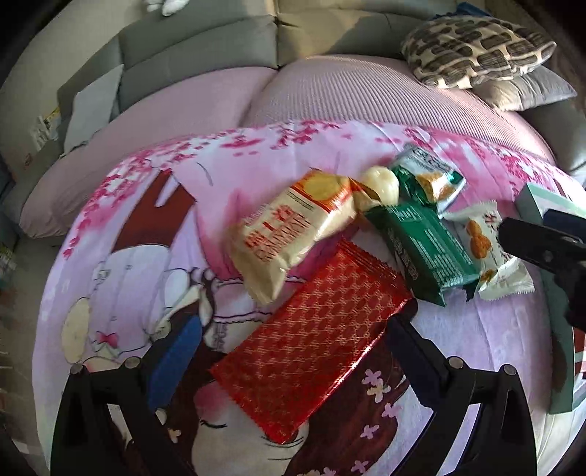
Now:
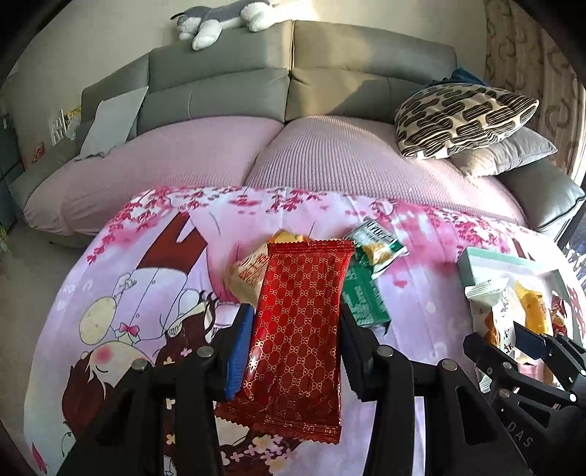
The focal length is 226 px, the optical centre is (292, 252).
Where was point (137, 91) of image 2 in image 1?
[112, 72]
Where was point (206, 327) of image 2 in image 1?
[204, 323]
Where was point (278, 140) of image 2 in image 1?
[273, 84]
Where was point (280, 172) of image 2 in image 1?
[282, 112]
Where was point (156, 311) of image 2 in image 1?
[135, 308]
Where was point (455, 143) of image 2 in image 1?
[477, 72]
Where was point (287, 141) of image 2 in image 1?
[283, 82]
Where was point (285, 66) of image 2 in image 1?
[269, 12]
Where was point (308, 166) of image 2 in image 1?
[315, 98]
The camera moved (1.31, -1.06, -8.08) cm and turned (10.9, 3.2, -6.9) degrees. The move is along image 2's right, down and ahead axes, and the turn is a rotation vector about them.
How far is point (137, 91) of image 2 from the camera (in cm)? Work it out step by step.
Match in image 1: (112, 72)
Lens distortion: too large to triangulate
Depth ≈ 71.4 cm
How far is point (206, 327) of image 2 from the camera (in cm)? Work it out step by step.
Match in image 1: (204, 323)
Lens distortion: too large to triangulate
Depth ≈ 20.0 cm
